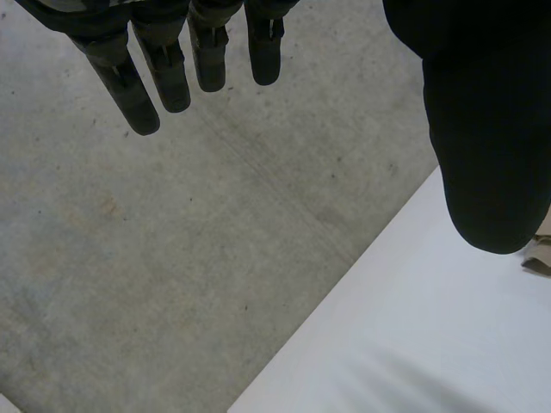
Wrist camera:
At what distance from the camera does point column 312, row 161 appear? About 68.8 centimeters
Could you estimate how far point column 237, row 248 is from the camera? About 63.9 centimeters
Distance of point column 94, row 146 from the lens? About 60.9 centimeters
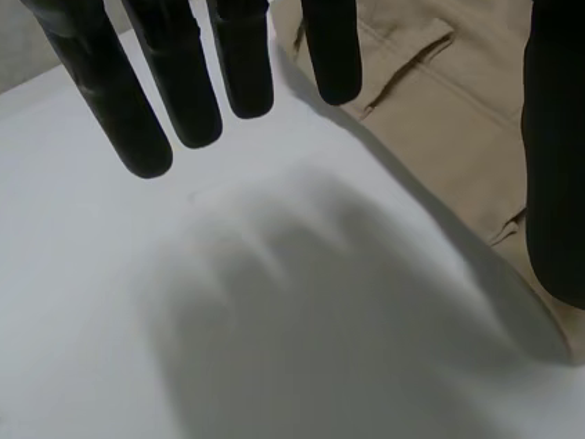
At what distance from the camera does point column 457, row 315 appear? About 35.4 centimeters
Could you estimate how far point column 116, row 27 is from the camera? About 70.1 centimeters
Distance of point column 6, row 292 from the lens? About 47.0 centimeters
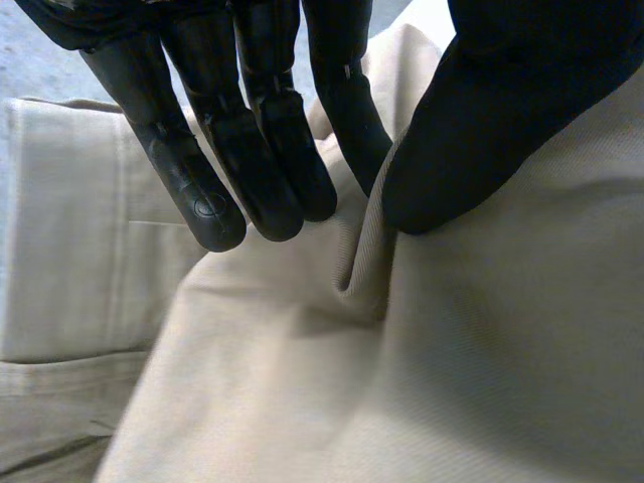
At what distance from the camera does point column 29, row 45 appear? About 51.4 centimeters
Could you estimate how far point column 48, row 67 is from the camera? About 51.7 centimeters
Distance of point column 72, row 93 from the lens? About 52.3 centimeters
